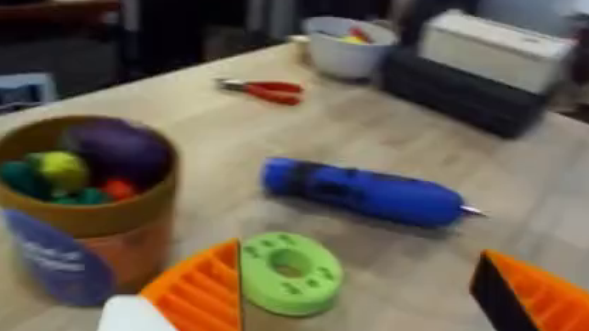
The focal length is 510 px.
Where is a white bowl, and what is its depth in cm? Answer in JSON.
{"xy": [345, 60], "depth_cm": 82.3}
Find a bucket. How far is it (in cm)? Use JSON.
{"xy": [91, 246], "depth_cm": 34.3}
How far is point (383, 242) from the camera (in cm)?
50.3
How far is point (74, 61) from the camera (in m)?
3.16
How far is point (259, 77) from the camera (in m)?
0.84
